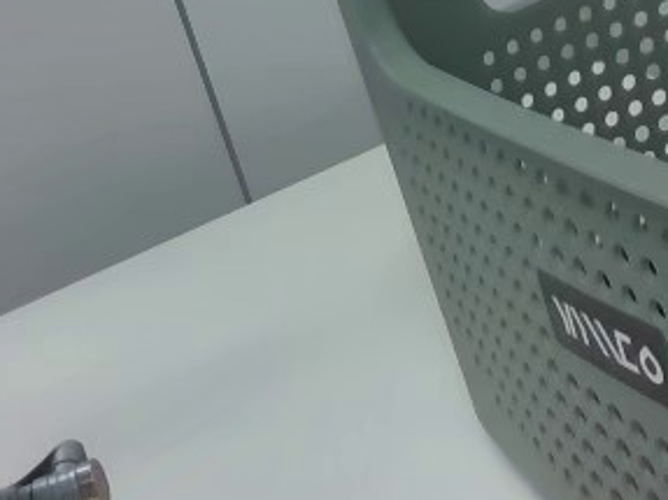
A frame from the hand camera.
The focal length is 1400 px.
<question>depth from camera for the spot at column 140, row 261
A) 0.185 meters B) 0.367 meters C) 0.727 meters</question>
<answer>C)</answer>
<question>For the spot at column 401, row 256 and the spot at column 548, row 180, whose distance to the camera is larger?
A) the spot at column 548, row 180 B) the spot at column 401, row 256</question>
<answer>B)</answer>
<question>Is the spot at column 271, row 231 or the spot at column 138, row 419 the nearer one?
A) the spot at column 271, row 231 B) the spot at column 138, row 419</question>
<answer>B)</answer>
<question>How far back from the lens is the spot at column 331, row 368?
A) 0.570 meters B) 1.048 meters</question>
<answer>A)</answer>
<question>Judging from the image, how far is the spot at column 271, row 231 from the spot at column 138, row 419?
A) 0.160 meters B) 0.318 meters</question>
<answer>A)</answer>
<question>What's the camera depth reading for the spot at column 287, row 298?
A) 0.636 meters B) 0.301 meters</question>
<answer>A)</answer>
